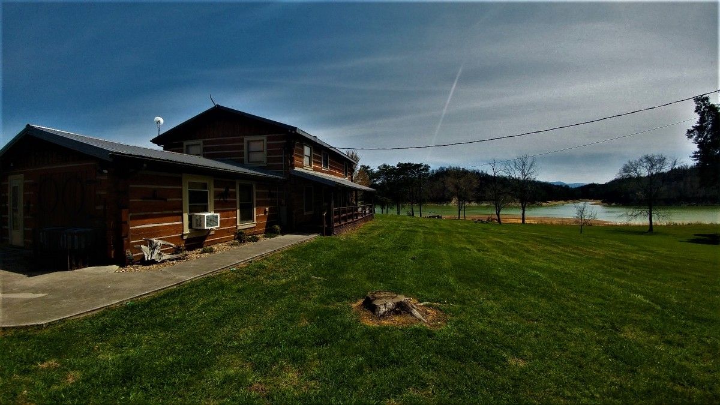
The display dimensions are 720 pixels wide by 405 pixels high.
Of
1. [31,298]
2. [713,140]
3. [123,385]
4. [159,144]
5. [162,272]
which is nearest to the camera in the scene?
[123,385]

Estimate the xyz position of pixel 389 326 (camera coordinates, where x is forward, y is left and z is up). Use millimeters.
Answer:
(4477, -514, -2150)

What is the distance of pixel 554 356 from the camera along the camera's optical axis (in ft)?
12.6

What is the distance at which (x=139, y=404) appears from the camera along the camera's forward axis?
2.63 m

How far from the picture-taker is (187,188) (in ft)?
30.4

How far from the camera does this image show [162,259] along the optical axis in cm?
770

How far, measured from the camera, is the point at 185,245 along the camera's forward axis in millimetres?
9055

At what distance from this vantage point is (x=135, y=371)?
10.2ft

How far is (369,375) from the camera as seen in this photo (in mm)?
3227

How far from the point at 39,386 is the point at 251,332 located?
2187mm

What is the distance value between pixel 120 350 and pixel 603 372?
6.61 metres

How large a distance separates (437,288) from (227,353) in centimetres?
487

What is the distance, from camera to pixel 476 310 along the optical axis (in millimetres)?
5402

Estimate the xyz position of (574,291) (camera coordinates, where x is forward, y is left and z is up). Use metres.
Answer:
(6.99, -5.80, -2.40)

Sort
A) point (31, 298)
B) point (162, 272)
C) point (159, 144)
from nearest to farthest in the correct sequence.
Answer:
1. point (31, 298)
2. point (162, 272)
3. point (159, 144)

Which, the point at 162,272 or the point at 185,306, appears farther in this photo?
the point at 162,272

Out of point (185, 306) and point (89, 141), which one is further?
point (89, 141)

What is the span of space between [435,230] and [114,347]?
19.5 m

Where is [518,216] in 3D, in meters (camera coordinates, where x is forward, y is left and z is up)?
(58.25, -35.61, -3.11)

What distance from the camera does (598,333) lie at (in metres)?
4.71

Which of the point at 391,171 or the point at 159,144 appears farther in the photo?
the point at 391,171

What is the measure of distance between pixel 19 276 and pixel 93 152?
11.0 feet

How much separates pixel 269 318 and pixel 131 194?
245 inches
